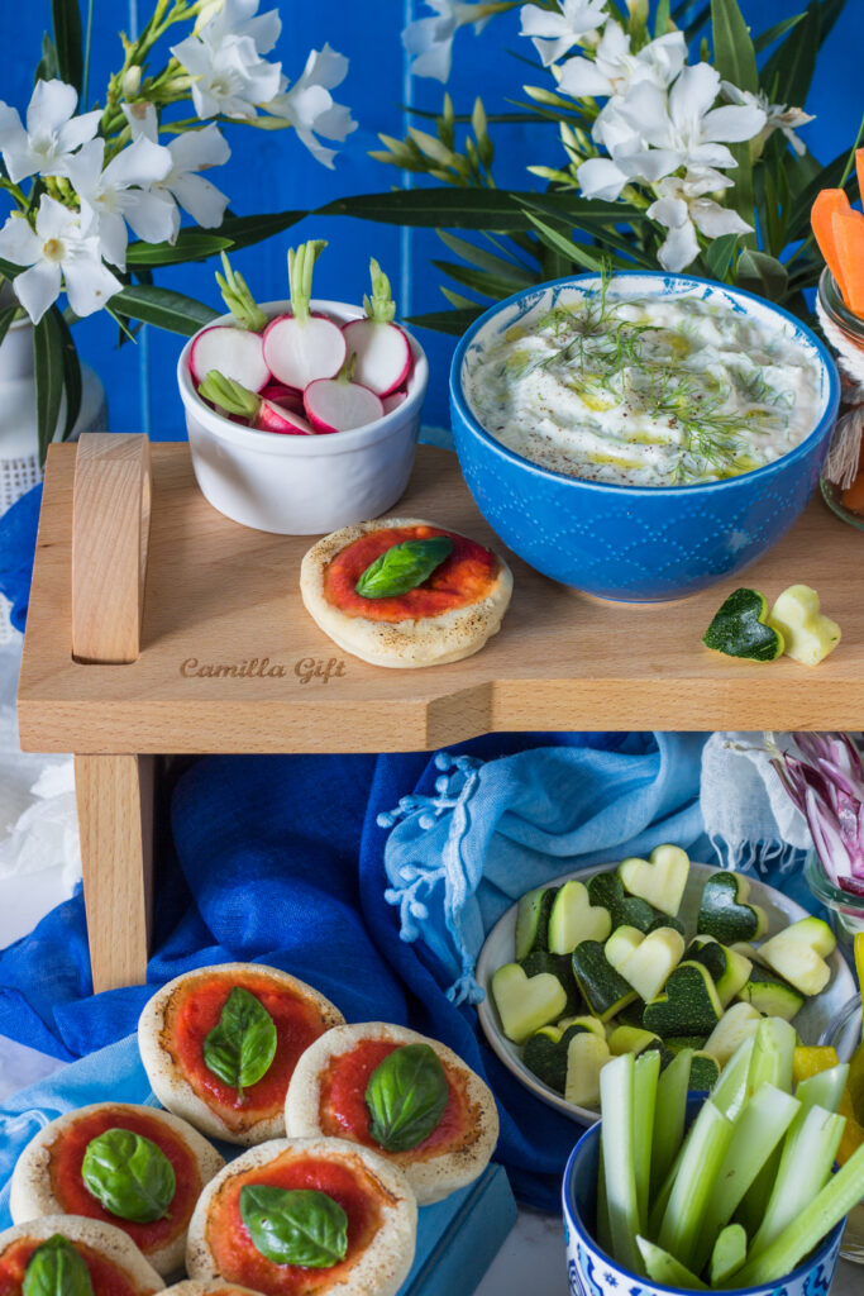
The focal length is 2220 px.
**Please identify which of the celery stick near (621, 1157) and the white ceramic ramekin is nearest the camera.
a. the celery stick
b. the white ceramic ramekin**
a

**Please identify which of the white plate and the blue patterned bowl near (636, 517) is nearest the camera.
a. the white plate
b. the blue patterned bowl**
b

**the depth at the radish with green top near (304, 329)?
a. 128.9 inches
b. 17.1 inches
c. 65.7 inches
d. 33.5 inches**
d

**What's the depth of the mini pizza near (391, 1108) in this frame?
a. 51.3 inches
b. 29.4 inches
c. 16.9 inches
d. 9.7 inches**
b

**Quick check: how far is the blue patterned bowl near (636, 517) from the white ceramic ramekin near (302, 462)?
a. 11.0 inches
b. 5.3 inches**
b

